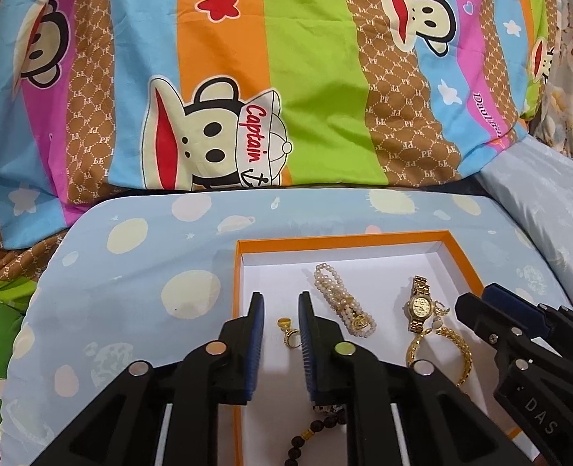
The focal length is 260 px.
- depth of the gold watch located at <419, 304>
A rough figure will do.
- 7 in
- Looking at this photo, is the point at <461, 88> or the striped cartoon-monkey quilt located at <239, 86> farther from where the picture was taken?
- The point at <461, 88>
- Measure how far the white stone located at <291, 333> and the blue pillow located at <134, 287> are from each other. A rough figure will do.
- 6 in
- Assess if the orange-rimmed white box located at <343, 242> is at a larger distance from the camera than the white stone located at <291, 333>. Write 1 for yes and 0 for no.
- 1
